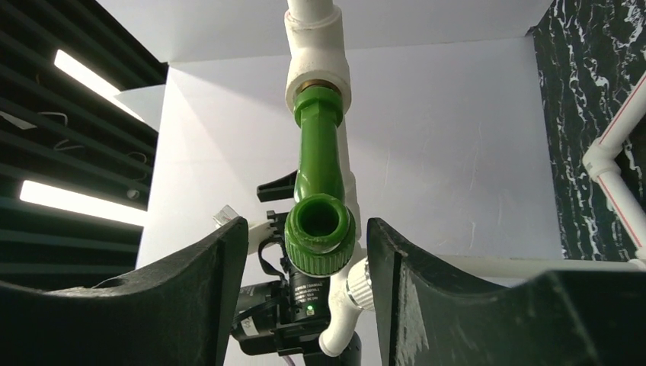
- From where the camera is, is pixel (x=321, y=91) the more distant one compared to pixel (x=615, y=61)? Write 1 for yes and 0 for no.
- 0
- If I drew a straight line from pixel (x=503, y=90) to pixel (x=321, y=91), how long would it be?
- 29.3 inches
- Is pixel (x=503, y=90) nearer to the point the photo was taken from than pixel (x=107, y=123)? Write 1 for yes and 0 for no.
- 1
